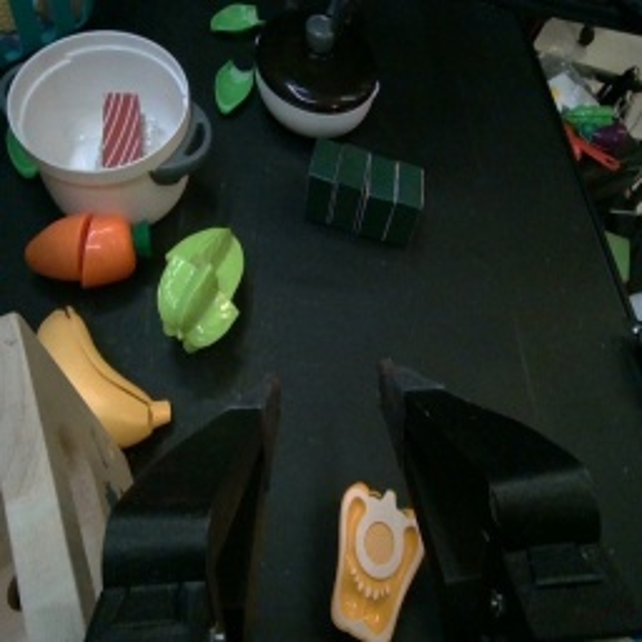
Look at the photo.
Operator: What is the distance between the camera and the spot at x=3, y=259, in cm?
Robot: 25.4
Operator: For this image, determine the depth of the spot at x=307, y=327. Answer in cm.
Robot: 27.3
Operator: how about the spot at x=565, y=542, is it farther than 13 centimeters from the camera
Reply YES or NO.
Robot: NO
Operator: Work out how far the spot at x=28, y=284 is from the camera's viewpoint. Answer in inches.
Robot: 9.8
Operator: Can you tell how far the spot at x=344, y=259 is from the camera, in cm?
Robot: 29.9
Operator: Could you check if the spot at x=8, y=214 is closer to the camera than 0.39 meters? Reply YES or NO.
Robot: YES
